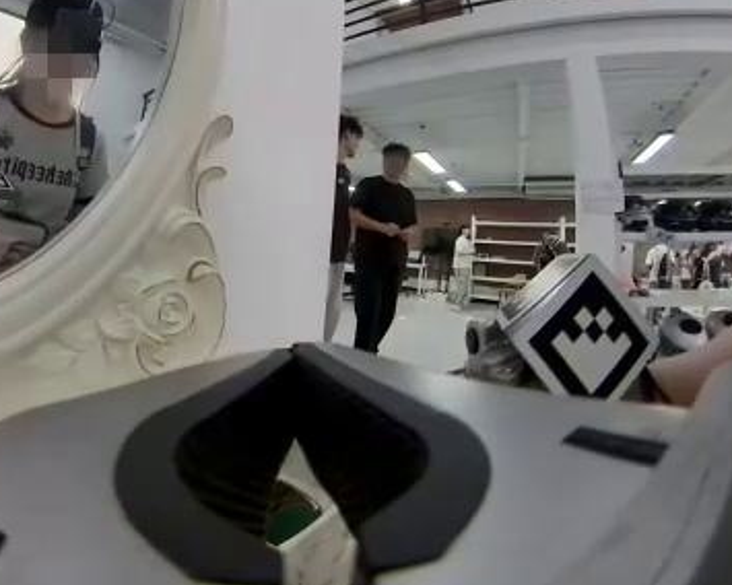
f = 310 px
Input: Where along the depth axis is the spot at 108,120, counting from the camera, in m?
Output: 0.183
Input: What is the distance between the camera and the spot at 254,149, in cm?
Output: 36.0
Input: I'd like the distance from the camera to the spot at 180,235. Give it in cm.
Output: 26.9
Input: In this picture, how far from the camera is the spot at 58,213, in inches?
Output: 6.5
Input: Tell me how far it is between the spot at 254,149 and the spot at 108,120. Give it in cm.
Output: 20.0
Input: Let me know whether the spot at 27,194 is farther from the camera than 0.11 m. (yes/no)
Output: Yes.
